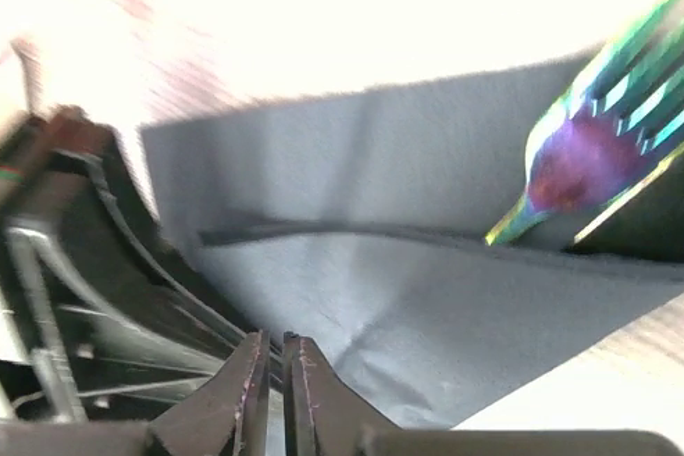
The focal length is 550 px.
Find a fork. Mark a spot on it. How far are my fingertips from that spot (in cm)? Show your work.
Where the fingertips would meet: pixel (276, 347), depth ≈ 14.9 cm
Fork: pixel (651, 93), depth ≈ 10.6 cm
Forward = object depth − fingertip depth = 10.6 − 14.9 = -4.3 cm
Right of the fingertips ≈ 7.5 cm
Down from the fingertips ≈ -5.5 cm
Straight-line distance = √(forward² + right² + down²) = √((-4.3)² + 7.5² + (-5.5)²) = 10.2 cm
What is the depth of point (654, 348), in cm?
12.5
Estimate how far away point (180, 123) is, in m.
0.209
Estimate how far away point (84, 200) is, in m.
0.149
